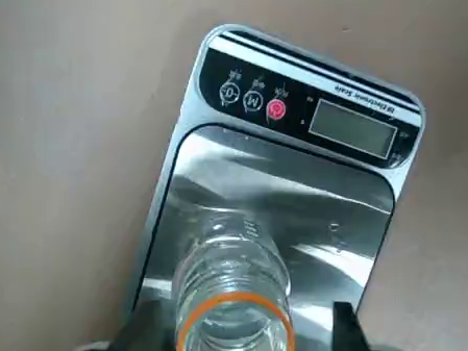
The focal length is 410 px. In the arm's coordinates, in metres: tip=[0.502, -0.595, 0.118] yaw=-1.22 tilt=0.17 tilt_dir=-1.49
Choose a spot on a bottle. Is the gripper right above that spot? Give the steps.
Bottle: at (235, 312)
Where the gripper would land: (247, 316)
Gap right in the picture ≈ -0.005 m
Gap up in the picture ≈ 0.001 m
Picture right, in the arm's axes = (cos(yaw), sin(yaw)) = (cos(-1.22), sin(-1.22)) = (0.344, -0.939)
Picture up, in the arm's axes = (-sin(yaw), cos(yaw)) = (0.939, 0.344)
Move = gap right * picture right + gap up * picture up = -0.005 * (0.344, -0.939) + 0.001 * (0.939, 0.344) = (-0.001, 0.005) m
Target = tip + move = (0.502, -0.595) + (-0.001, 0.005) = (0.501, -0.590) m
Distance to move = sqrt((-0.001)^2 + 0.005^2) = 0.005 m
Lined up (within 0.02 m)? 0.005 < 0.02, so yes
